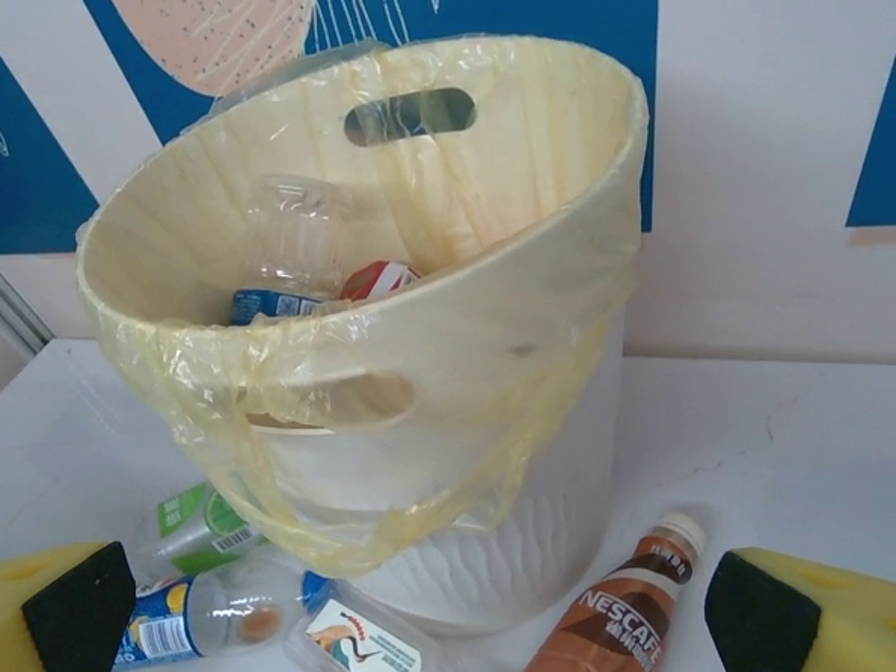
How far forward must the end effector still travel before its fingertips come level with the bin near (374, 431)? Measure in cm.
11.1
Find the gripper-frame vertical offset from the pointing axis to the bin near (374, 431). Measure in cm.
4.6 down
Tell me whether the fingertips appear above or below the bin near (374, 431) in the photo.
Below.
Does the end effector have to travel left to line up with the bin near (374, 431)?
Yes.
